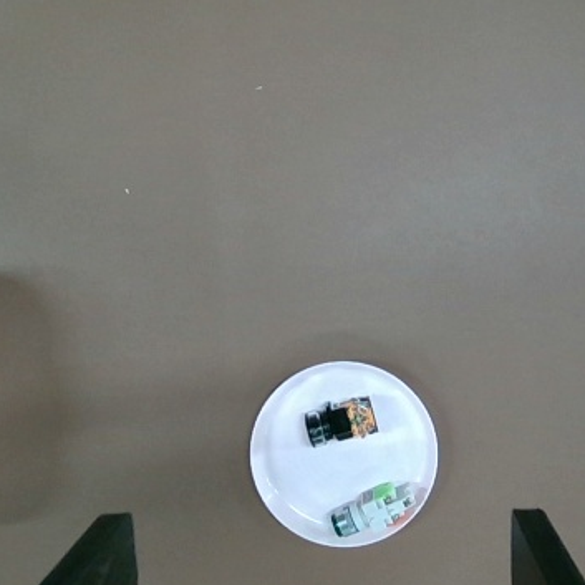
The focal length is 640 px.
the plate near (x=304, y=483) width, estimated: 0.184 metres
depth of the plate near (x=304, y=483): 0.643 metres
